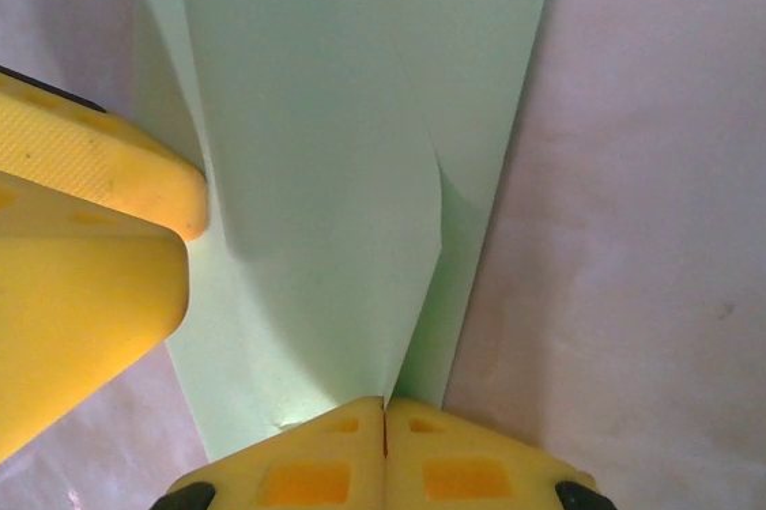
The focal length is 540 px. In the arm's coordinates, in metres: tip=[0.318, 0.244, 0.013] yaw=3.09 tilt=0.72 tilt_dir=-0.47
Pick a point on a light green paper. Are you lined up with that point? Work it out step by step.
Light green paper: at (313, 263)
Spot straight below the gripper: (393, 419)
Offset right in the image ~ -0.018 m
Offset up in the image ~ 0.026 m
Image right, in the arm's axes = (cos(yaw), sin(yaw)) = (cos(3.09), sin(3.09)) = (-0.999, 0.052)
Image up, in the arm's axes = (-sin(yaw), cos(yaw)) = (-0.052, -0.999)
Move = offset right * image right + offset up * image up = -0.018 * (-0.999, 0.052) + 0.026 * (-0.052, -0.999) = (0.017, -0.027) m
Target = tip + move = (0.318, 0.244) + (0.017, -0.027) = (0.335, 0.217) m
Distance to move = sqrt(0.017**2 + (-0.027)**2) = 0.032 m
Lined up (within 0.02 m)? 0.032 >= 0.02, so no
